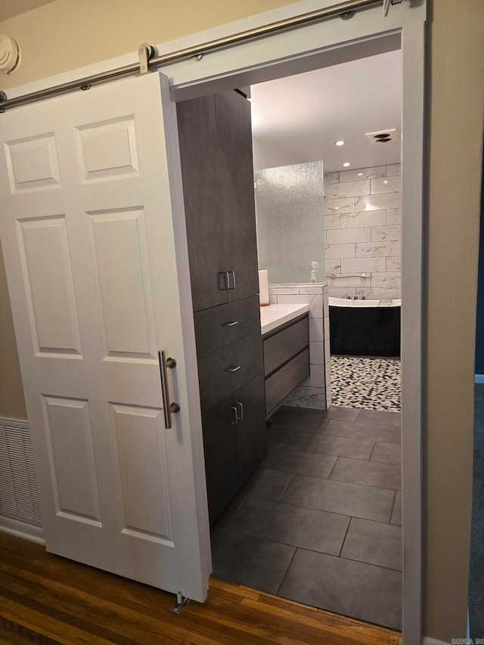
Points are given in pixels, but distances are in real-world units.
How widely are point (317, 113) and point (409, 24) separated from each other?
8.67 feet

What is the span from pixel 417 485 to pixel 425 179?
0.95m

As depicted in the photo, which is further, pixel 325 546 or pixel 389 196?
pixel 389 196

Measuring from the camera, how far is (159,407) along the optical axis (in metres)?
1.63

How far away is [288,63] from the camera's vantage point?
53.5 inches

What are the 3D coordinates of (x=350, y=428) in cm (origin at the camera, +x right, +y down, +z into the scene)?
(86, 84, 337)

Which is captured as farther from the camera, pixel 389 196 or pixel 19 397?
pixel 389 196

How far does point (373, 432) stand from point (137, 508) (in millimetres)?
2086

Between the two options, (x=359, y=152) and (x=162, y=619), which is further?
(x=359, y=152)

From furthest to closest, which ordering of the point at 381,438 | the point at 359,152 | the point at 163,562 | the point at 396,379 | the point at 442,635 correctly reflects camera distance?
the point at 359,152, the point at 396,379, the point at 381,438, the point at 163,562, the point at 442,635

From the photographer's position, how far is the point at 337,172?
6523mm

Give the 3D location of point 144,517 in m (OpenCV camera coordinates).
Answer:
(-0.40, 0.81, 1.75)

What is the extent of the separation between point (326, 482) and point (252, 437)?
0.53 m

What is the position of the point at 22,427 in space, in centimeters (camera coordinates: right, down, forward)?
(-108, 52, 209)

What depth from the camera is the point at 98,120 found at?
1.53 metres

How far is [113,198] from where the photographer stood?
5.11 feet

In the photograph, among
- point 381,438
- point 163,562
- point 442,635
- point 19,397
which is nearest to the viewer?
point 442,635

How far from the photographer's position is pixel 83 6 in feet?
5.19

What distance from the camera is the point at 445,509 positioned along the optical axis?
4.48ft

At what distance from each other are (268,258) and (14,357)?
2461 mm

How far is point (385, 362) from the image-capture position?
5195 millimetres

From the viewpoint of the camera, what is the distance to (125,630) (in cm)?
162

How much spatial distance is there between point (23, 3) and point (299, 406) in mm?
3333
